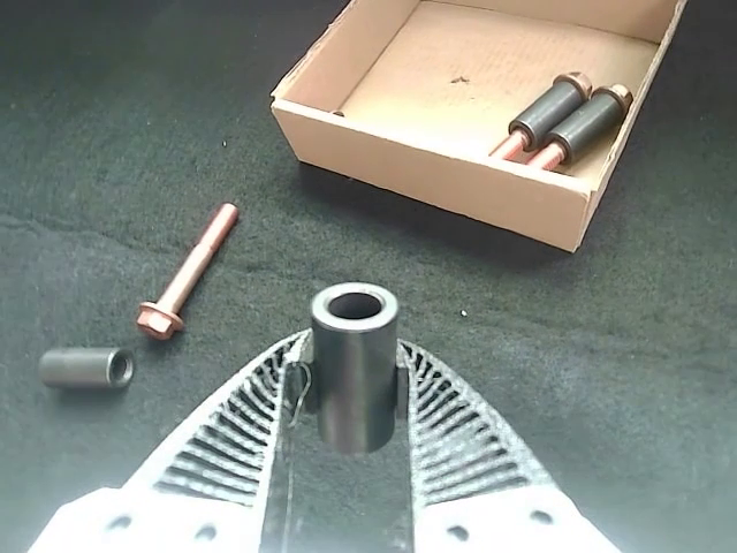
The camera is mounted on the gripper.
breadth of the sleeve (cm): 2.0
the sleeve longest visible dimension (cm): 4.0
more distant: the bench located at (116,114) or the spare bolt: bench
